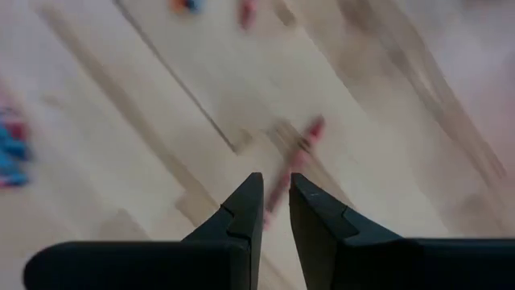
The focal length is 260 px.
Q: lateral offset of the single red crayon seen at (294, 158) from the end effector's fingertips. I need it in millimetres. A rough figure will do. Just the number. Use signs: + is right.
=> 16
How far is it, along the gripper's heading, from the fingertips to the single red crayon seen at (294, 158), in millimetres? A rough figure will do. Just the number.
=> 71
